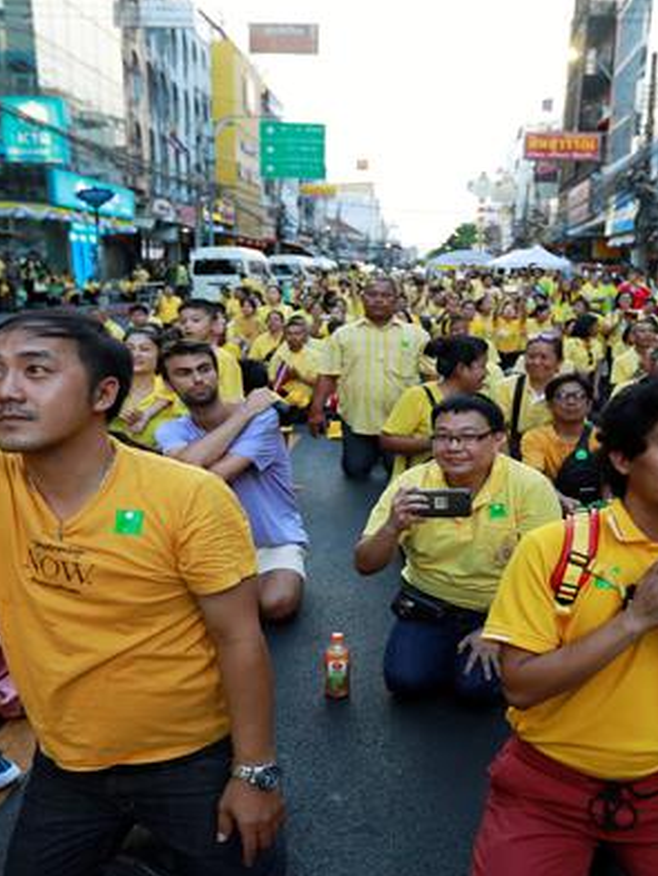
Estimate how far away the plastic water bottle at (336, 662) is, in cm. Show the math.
Endpoints: (336, 631), (336, 701)
Real size ≈ 33.9 cm
Apparent size = 701 − 631 = 70 px
Focal length ≈ 850 px
Depth = focal length × real size / apparent size = 850 × 33.9 / 70 = 411.6 cm
